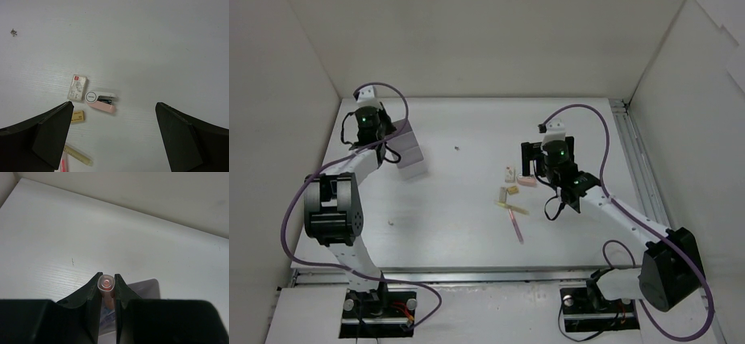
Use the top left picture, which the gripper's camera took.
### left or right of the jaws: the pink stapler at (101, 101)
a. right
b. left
b.

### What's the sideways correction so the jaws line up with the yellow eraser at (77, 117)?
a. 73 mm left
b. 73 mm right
a.

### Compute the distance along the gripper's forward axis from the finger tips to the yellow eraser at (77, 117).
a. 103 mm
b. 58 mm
b.

